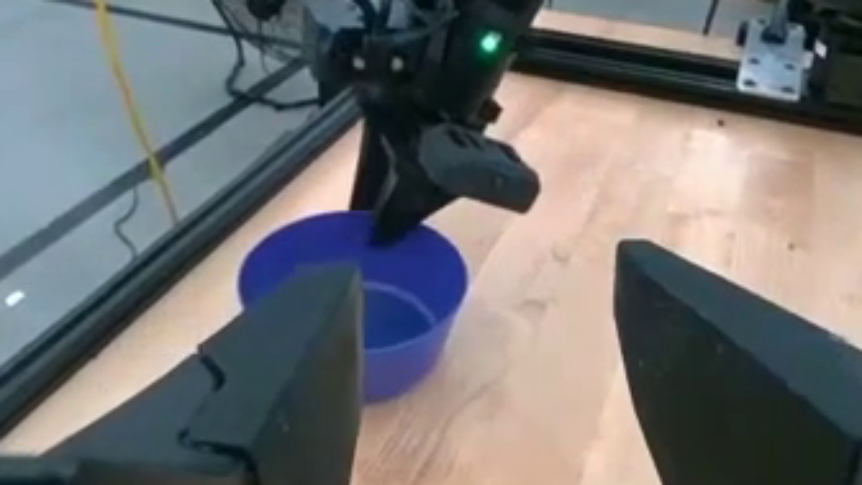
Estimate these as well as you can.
The axial distance from the jaws to the blue mini bowl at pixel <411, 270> is 31.7 centimetres.
In the left-right direction, the blue mini bowl is displaced from the claw by 0.7 centimetres left.
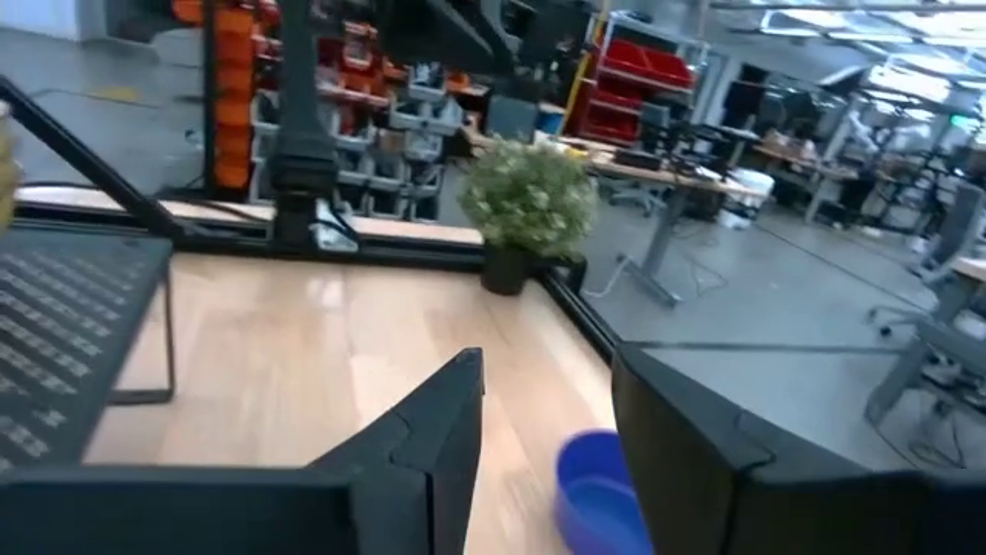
The axial distance from the jaws to the blue bowl at pixel <596, 509> is 21.8 centimetres.
In the left-right direction, the blue bowl at pixel <596, 509> is displaced from the claw by 7.2 centimetres right.
